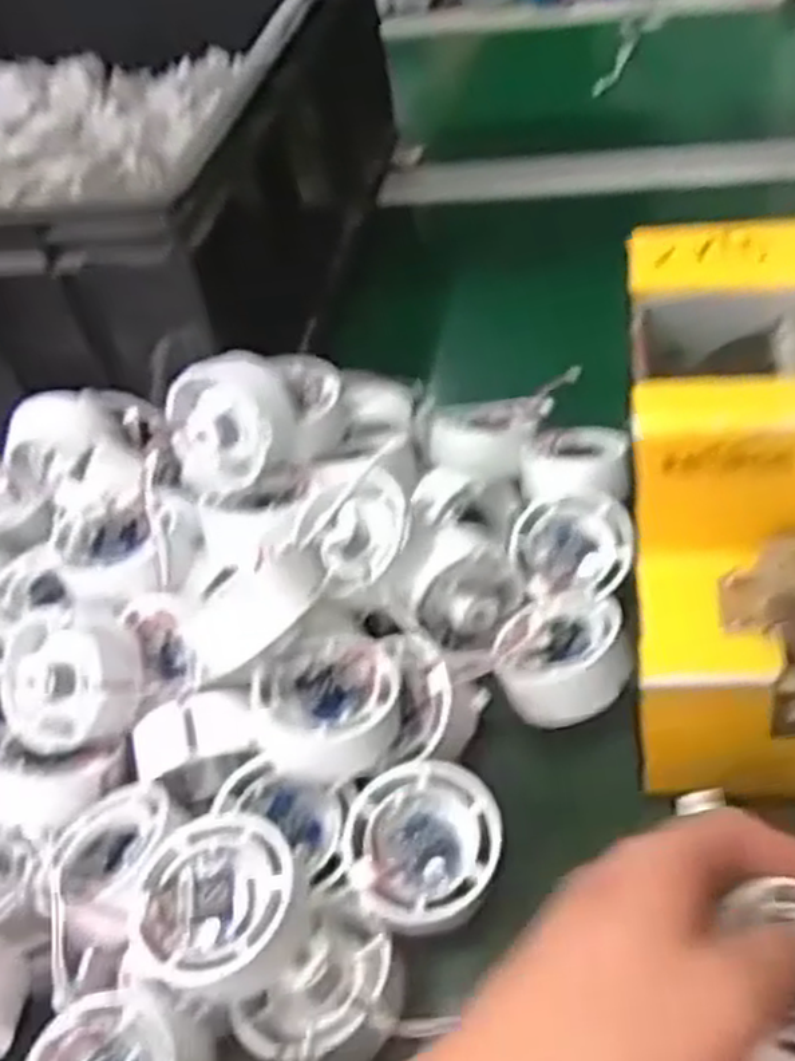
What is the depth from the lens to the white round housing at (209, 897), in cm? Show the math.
Edge pixels: (225, 812), (224, 1005)
Actual size parallel to the image plane: about 6.5 cm
Size in the image = sqrt((225 - 224)^2 + (1005 - 812)^2) = 193 px
Focal length: about 1040 px
Distance from the camera = focal length * actual size / size in the image = 1040 * 6.5 / 193 = 35.0 cm
